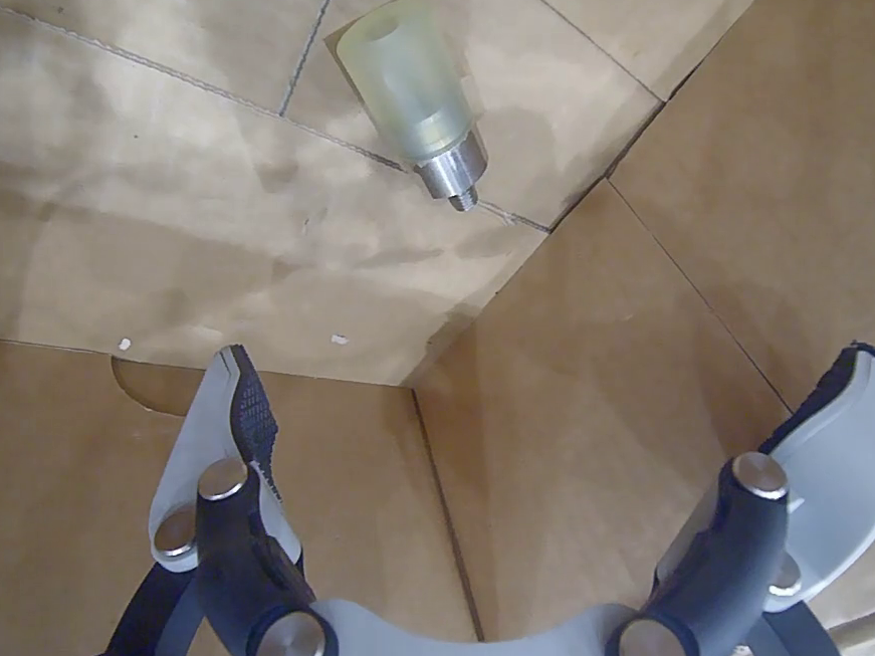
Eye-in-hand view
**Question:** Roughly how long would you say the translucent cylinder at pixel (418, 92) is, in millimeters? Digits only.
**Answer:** 61

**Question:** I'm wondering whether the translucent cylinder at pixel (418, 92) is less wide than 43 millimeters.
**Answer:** Yes.

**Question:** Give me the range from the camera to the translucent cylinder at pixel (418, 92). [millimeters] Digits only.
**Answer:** 117

